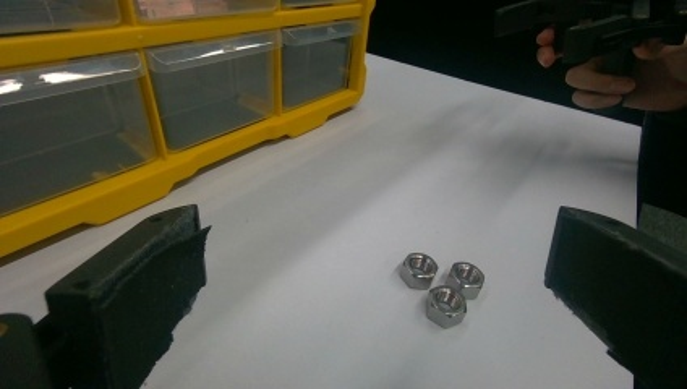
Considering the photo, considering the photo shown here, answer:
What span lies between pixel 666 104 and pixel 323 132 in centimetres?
32.9

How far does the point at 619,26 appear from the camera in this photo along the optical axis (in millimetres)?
244

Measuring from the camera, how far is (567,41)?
247 mm

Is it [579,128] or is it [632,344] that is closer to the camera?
[632,344]

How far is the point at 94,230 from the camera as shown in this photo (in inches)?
9.35

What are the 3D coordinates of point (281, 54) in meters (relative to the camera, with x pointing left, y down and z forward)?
(0.057, -0.128, 0.320)

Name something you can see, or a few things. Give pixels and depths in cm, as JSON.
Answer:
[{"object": "yellow organizer", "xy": [162, 104], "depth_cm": 25.4}]

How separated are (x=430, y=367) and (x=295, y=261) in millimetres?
103

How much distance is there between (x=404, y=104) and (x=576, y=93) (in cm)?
19.9

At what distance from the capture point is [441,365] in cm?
18.7

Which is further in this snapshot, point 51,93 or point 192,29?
point 192,29

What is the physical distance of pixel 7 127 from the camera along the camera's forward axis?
19.1cm

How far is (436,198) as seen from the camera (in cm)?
30.9

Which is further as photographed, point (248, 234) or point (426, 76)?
point (426, 76)

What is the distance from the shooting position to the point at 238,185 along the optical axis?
0.295 meters

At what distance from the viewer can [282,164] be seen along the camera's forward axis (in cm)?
32.8

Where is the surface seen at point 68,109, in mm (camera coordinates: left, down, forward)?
(166, -52, 211)

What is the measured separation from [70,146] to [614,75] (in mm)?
433
